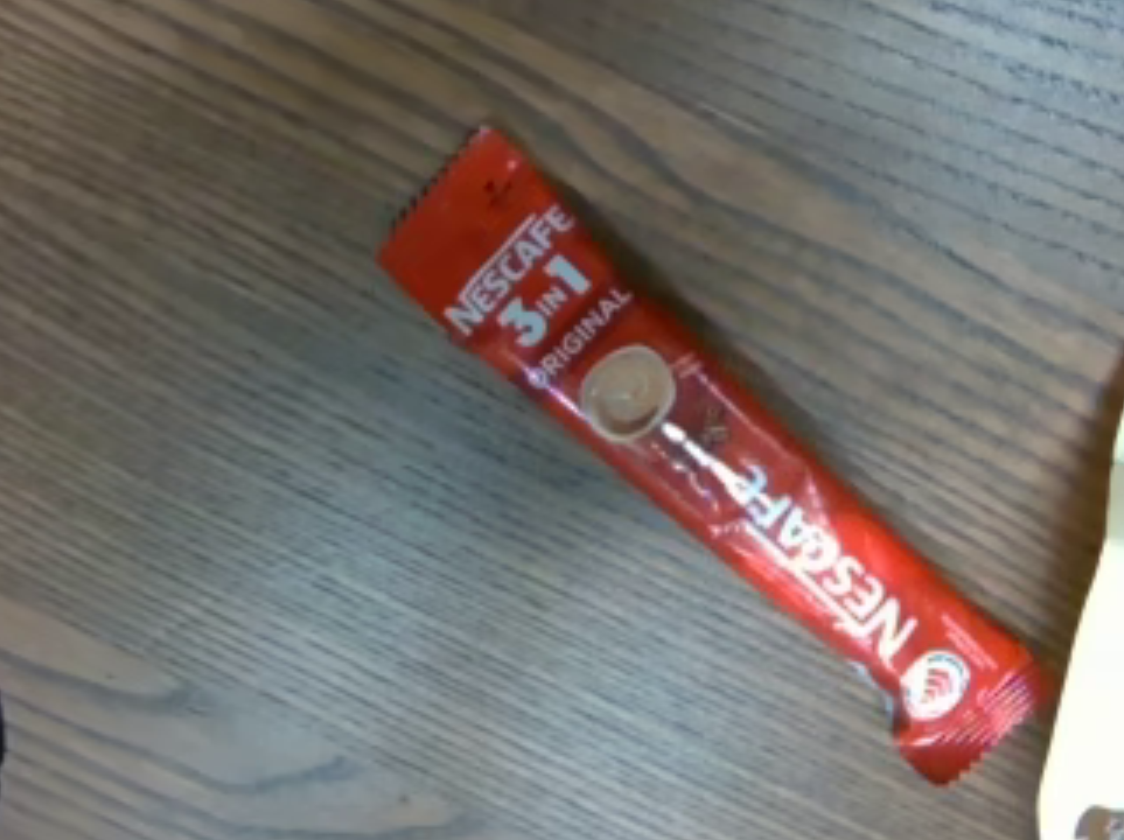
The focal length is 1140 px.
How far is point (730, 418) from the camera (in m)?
0.21
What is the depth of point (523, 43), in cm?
20.6
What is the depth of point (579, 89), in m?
0.21
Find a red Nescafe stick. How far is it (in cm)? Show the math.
Location: (495, 260)
Endpoints: (427, 186), (993, 744)
Size in the image = √((993 − 427)² + (744 − 186)²) = 795 px
Actual size ≈ 15.6 cm
Distance = focal length × actual size / size in the image = 1140 × 15.6 / 795 = 22.4 cm
